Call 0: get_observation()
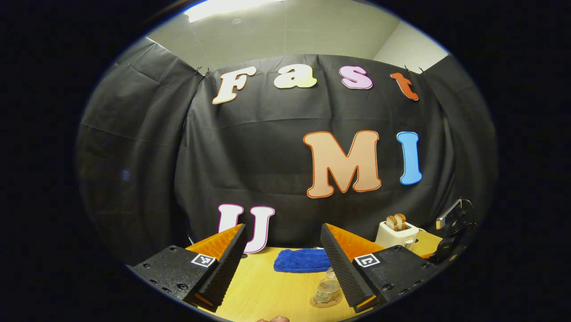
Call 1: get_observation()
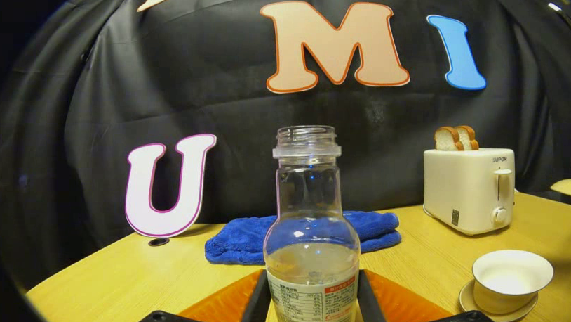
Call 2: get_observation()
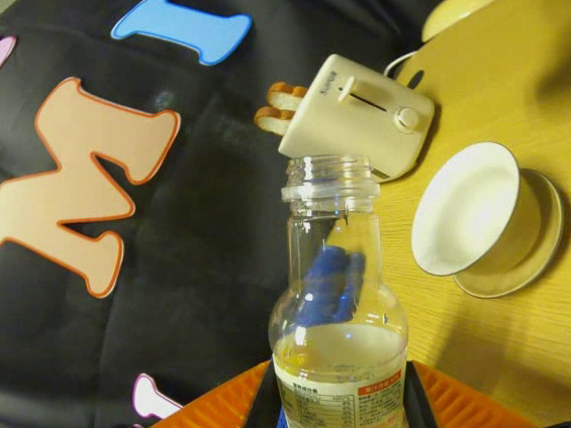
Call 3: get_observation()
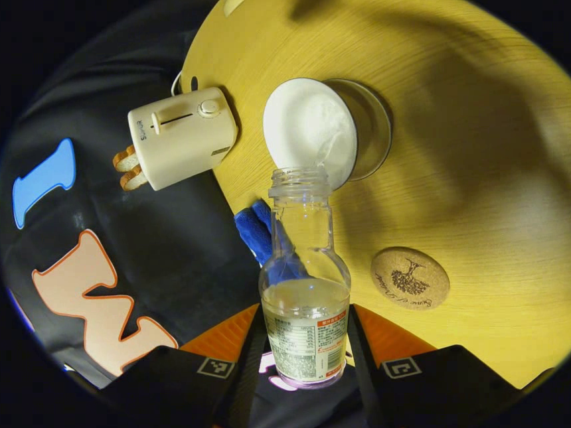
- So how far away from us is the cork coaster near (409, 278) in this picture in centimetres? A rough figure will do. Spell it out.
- seventeen centimetres
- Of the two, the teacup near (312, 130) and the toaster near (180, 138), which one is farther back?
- the toaster
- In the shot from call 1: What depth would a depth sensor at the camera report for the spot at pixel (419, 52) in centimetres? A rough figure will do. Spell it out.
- forty-four centimetres
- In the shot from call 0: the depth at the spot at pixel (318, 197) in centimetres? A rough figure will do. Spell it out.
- fifty-six centimetres
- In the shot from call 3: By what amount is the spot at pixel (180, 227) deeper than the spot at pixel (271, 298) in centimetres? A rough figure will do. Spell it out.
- thirty-four centimetres
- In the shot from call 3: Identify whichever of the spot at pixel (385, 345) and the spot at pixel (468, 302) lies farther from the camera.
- the spot at pixel (468, 302)
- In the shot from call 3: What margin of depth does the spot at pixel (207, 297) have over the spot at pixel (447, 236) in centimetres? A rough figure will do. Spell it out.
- thirty-two centimetres
